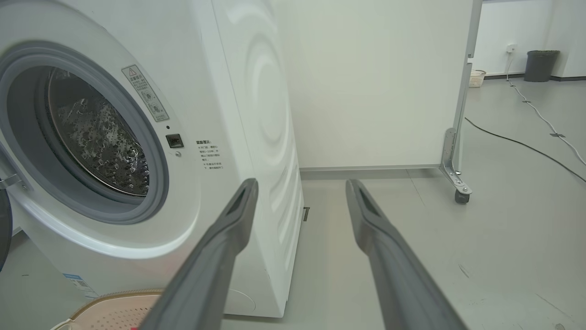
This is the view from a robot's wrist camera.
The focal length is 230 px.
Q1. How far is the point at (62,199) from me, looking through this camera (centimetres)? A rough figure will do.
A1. 45 cm

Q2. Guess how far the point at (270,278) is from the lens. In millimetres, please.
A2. 442 mm

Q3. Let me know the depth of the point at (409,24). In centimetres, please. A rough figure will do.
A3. 68 cm

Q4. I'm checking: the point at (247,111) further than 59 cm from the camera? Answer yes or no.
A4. no

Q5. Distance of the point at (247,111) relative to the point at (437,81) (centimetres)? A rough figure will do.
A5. 73 cm

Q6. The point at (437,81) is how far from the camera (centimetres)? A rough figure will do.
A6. 75 cm

